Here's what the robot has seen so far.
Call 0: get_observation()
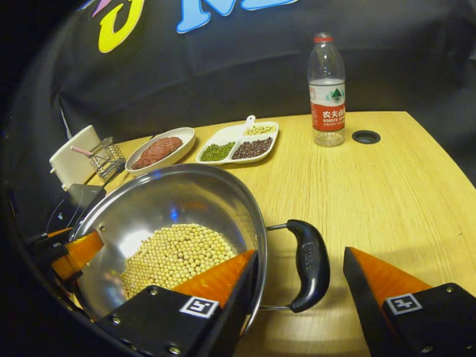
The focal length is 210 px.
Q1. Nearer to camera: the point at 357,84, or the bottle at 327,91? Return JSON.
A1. {"value": "bottle at 327,91"}

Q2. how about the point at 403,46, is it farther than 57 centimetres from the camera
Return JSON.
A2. {"value": false}

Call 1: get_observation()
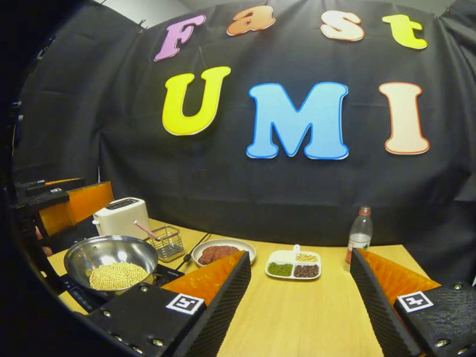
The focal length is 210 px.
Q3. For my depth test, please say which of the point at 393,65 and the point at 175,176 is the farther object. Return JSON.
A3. {"value": "point at 175,176"}

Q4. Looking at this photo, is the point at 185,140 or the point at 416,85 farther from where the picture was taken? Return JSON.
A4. {"value": "point at 185,140"}

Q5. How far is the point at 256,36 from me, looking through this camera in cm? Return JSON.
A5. {"value_cm": 66.3}

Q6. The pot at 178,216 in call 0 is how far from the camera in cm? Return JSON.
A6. {"value_cm": 26.8}

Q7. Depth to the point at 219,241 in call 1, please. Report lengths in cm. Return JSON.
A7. {"value_cm": 69.6}

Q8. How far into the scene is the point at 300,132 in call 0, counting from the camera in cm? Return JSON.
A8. {"value_cm": 40.3}

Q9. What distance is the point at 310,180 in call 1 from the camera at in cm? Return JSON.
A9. {"value_cm": 63.7}

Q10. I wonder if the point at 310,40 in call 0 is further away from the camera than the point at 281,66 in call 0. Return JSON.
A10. {"value": false}

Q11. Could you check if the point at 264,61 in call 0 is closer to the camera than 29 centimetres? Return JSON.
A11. {"value": false}

